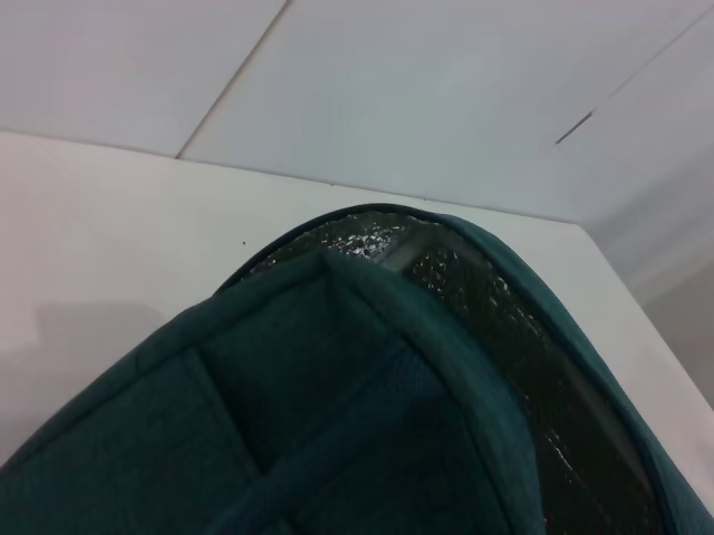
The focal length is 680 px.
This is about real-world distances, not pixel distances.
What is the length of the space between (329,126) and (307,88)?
49mm

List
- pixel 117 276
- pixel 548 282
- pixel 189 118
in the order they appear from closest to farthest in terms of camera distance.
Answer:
pixel 117 276 → pixel 189 118 → pixel 548 282

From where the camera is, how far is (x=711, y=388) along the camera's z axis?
4.977ft

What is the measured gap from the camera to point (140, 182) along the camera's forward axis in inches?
15.97

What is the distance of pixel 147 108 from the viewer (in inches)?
15.51

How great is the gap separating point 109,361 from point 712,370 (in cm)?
149.4

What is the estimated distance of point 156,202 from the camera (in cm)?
40.4

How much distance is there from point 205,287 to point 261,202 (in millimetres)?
105

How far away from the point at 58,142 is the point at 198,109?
8.1 cm

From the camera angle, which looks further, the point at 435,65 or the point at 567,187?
the point at 567,187

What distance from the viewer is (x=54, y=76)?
34.8cm

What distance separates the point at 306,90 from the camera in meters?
0.44

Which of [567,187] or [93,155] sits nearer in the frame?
[93,155]

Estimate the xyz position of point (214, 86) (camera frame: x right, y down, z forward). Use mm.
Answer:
(-79, -109, 402)

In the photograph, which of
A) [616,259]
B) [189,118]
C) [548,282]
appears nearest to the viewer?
[189,118]

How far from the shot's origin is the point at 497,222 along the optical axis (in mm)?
729

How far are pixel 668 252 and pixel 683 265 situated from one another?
16.6 cm

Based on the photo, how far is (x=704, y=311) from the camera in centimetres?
148.2

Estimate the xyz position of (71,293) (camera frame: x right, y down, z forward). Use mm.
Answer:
(-133, 11, 327)

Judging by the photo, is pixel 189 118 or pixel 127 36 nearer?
pixel 127 36

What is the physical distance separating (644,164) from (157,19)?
2.090 ft

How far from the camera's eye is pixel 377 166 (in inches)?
21.93

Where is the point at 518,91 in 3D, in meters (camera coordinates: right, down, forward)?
(0.135, -0.144, 0.550)
